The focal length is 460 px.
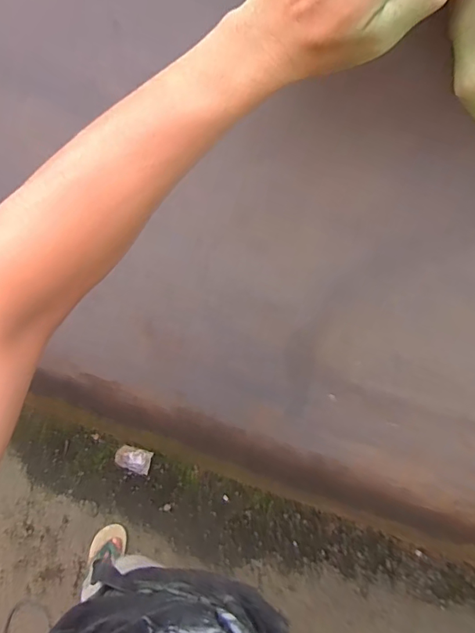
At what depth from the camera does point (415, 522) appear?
1.13m

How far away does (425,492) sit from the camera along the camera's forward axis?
3.405 feet

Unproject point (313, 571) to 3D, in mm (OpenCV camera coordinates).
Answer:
(223, 752, 1363)

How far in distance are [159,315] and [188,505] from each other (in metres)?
0.90

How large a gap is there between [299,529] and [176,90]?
1405mm

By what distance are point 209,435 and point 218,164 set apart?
86.5cm

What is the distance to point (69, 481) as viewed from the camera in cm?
148.1

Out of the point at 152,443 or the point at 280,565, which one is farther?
the point at 152,443

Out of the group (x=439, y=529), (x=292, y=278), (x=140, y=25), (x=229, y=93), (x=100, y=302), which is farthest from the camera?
(x=439, y=529)

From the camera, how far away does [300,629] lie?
1.30 metres

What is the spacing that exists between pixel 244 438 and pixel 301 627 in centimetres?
61.6

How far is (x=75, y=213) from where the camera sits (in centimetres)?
26.1

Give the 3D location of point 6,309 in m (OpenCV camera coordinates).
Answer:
(-0.124, -0.004, 0.249)

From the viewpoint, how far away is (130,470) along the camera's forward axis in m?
1.49

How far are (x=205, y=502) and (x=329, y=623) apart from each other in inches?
19.00

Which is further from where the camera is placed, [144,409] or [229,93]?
[144,409]

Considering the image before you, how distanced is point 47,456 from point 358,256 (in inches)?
53.91

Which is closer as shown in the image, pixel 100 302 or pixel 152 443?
pixel 100 302

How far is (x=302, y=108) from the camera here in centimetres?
38.0

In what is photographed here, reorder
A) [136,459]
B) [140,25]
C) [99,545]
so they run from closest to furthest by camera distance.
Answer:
[140,25]
[99,545]
[136,459]

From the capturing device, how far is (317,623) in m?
1.31

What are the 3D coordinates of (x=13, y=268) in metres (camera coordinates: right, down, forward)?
(-0.121, -0.026, 0.249)

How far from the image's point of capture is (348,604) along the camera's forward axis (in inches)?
52.19
